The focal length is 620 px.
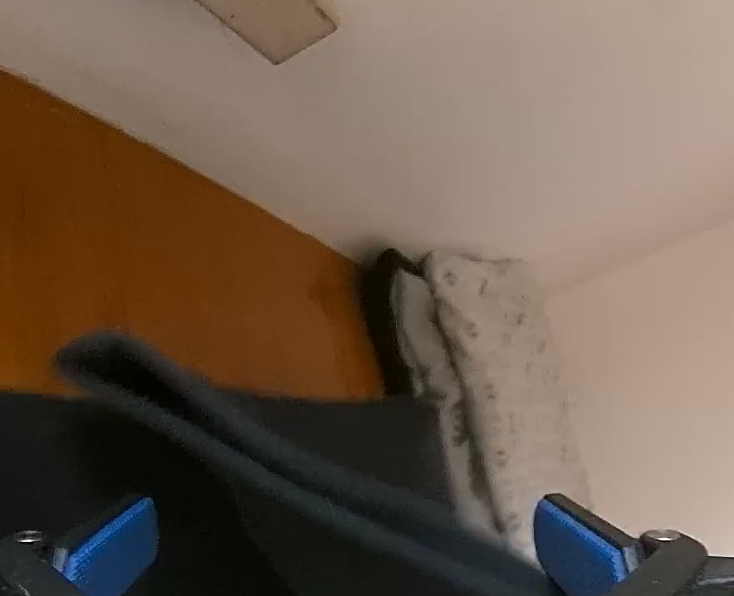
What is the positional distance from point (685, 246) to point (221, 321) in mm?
534

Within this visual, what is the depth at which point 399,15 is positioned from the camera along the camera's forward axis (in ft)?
0.765

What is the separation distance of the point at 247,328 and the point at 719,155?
0.398 m

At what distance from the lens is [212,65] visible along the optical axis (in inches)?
9.10

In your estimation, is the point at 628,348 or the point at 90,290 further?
the point at 628,348

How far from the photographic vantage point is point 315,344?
0.392 metres

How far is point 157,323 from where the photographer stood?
257mm

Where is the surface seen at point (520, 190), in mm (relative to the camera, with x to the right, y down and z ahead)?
(106, -75, 418)

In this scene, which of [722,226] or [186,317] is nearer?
[186,317]

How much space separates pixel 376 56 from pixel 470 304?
0.252 metres

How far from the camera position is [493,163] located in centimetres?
37.2

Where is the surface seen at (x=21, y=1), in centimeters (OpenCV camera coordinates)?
(-11.0, -9.8, 16.2)

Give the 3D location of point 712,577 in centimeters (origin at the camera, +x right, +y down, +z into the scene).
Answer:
(5.5, 4.3, 8.0)

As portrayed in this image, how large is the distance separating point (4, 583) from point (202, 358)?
0.679 feet

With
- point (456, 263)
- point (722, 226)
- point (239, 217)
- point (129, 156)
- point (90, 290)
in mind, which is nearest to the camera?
point (90, 290)

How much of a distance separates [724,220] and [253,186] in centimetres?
52.7

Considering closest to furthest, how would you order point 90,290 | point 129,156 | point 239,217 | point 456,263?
point 90,290, point 129,156, point 239,217, point 456,263

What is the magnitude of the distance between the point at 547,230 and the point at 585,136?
0.141m

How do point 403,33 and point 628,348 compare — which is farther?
point 628,348

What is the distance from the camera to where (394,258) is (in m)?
0.456

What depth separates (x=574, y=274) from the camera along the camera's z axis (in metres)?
0.622

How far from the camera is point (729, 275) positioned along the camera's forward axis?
604 millimetres

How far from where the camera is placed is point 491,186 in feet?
1.319
